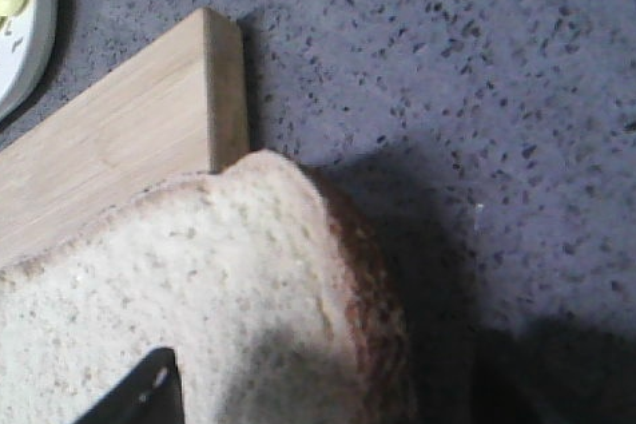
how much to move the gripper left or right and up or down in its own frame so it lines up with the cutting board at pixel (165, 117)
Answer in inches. left: 2 inches, up: 1 inch
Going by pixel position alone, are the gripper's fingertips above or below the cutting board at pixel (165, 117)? below
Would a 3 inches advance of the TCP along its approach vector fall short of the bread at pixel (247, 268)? nope
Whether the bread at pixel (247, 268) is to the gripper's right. nope
